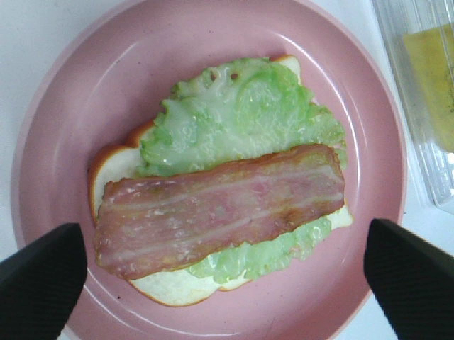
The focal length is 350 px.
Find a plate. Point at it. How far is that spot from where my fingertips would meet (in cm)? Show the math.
Where the fingertips would meet: at (225, 246), depth: about 12.1 cm
Plate: at (104, 86), depth: about 17.3 cm
Forward = object depth - fingertip depth = 17.3 - 12.1 = 5.2 cm
Right of the fingertips: about -5.9 cm
Down from the fingertips: about -6.5 cm
Distance = sqrt(forward^2 + right^2 + down^2) = sqrt(5.2^2 + (-5.9)^2 + (-6.5)^2) = 10.2 cm
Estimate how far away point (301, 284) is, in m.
0.223
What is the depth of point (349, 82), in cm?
20.8
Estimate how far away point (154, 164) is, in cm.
16.6
